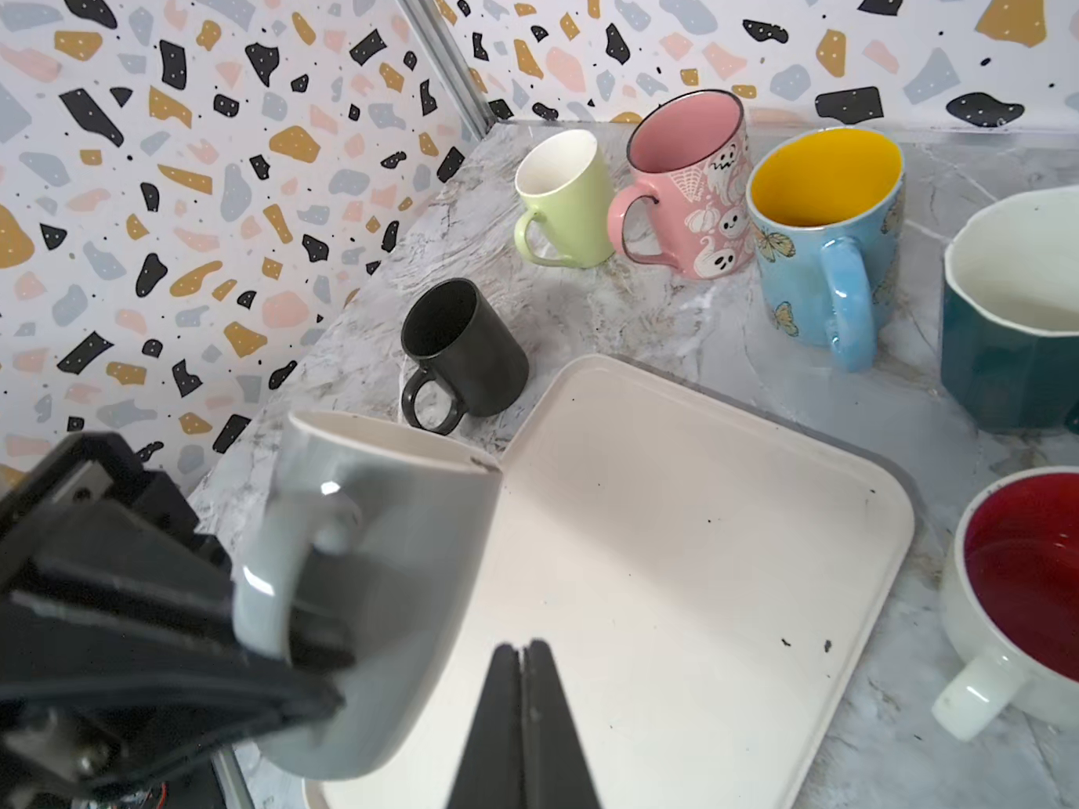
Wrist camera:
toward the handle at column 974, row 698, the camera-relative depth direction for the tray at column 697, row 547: closer
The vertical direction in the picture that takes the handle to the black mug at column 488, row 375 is up.
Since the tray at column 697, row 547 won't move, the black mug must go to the right in the image to meet it.
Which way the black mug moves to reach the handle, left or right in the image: right.
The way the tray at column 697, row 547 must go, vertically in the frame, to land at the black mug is up.
